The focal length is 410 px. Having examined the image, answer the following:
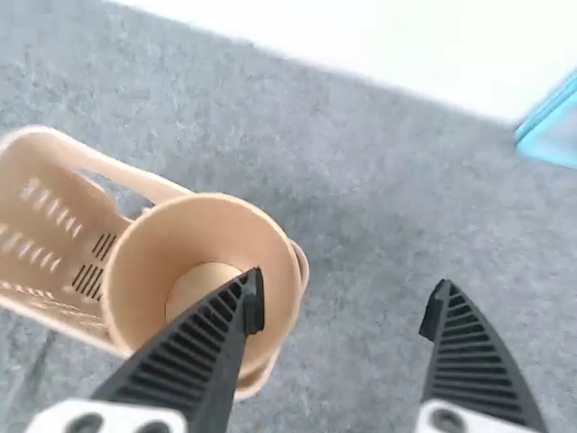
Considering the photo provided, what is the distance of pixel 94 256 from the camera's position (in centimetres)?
29.3

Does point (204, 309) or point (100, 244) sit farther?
point (100, 244)

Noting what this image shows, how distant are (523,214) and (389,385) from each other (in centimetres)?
22.7

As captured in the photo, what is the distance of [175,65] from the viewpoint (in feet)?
1.274

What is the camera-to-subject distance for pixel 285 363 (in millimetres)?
326

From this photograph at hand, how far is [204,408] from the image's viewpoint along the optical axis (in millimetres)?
79

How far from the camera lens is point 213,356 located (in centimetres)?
9.2

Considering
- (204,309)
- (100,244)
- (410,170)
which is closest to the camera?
(204,309)

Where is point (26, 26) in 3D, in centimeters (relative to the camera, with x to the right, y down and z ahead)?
(-24.8, -17.4, 36.9)

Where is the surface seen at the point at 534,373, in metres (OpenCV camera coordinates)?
(0.215, 0.141, 0.369)

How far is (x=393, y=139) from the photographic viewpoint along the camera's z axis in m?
0.415

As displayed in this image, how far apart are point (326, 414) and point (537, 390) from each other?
0.197 meters

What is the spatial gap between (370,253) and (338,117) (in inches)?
5.52

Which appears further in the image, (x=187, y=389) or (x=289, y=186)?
(x=289, y=186)

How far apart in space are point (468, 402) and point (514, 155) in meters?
0.427

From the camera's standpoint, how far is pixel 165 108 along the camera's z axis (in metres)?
0.373

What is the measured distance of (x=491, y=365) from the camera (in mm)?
89

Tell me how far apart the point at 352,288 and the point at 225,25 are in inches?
10.97

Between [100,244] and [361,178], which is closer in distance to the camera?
[100,244]

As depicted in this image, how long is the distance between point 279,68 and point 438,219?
0.219m

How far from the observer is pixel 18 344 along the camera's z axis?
0.292m

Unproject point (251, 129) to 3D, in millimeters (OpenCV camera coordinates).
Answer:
(-43, -83, 385)

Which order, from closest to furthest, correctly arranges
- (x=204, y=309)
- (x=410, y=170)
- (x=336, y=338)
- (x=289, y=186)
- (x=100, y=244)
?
(x=204, y=309) → (x=100, y=244) → (x=336, y=338) → (x=289, y=186) → (x=410, y=170)
